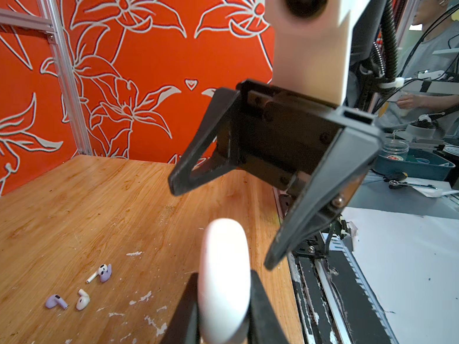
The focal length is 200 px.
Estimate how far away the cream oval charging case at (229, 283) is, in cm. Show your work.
Physical size ≈ 1.9 cm
Edge pixels: (197, 283), (250, 283)
Size in the image = 250 - 197 = 53 px
Distance = focal length * physical size / size in the image = 200 * 1.9 / 53 = 7.2 cm
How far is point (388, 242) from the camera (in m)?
0.434
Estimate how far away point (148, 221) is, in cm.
45.3
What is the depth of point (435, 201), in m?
0.581
